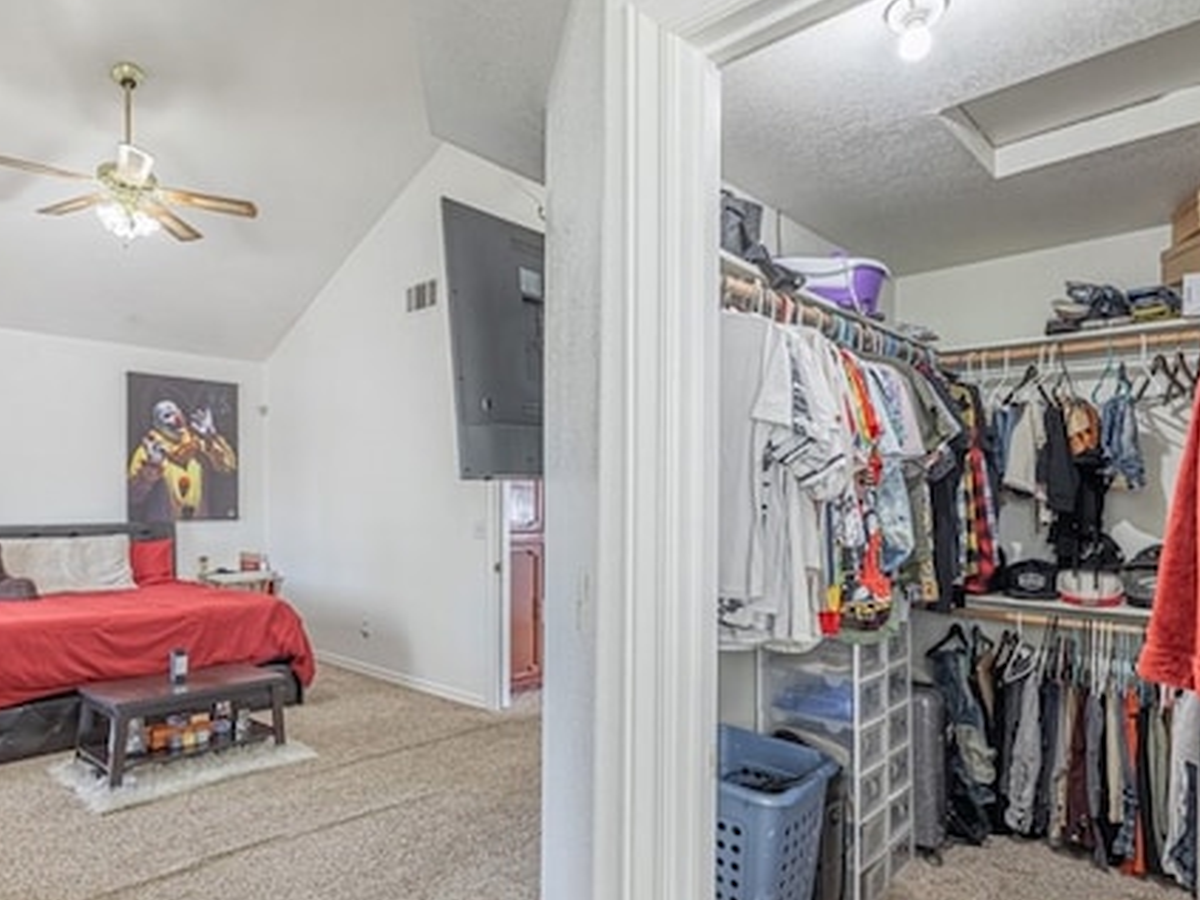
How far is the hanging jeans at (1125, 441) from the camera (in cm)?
277.7
